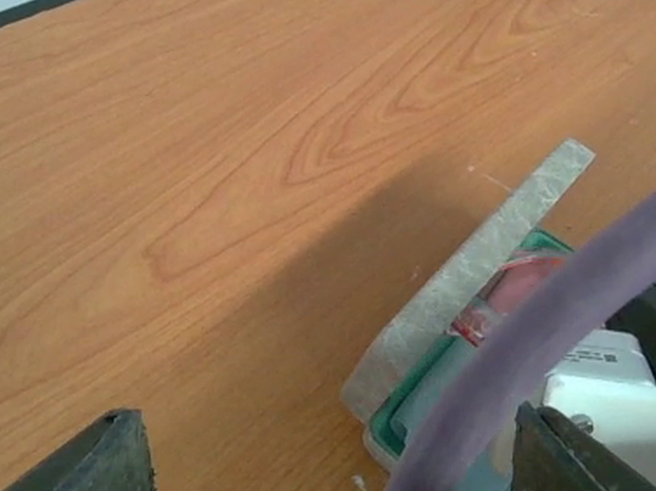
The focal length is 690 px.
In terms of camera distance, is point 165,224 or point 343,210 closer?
point 165,224

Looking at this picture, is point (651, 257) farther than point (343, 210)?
No

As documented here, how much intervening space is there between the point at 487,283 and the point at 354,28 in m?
0.264

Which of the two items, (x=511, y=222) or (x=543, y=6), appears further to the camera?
(x=543, y=6)

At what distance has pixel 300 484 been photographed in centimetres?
29.7

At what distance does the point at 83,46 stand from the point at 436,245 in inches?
9.77

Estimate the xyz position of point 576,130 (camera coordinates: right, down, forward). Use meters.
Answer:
(0.168, -0.078, 0.460)

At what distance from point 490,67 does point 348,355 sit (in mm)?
254

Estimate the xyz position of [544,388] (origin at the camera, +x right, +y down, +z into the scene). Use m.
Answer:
(0.058, 0.038, 0.187)

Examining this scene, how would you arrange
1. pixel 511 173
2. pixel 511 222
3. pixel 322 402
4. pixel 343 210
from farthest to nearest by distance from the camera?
pixel 511 173, pixel 343 210, pixel 322 402, pixel 511 222

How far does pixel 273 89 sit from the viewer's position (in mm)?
427

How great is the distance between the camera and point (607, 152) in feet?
1.487

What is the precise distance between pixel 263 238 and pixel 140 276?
0.217 feet

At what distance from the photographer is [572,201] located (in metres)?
0.422

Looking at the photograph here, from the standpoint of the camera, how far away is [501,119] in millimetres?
451

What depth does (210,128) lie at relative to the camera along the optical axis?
399mm

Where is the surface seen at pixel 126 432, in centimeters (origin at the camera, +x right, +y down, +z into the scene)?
(-2.6, 2.4, 9.1)

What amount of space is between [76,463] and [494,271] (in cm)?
22.0

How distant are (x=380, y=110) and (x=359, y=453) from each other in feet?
0.718

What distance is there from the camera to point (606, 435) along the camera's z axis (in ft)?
0.601

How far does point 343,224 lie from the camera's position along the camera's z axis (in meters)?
0.379

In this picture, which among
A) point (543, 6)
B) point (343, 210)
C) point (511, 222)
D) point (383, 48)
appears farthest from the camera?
point (543, 6)

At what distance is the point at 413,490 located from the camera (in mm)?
89
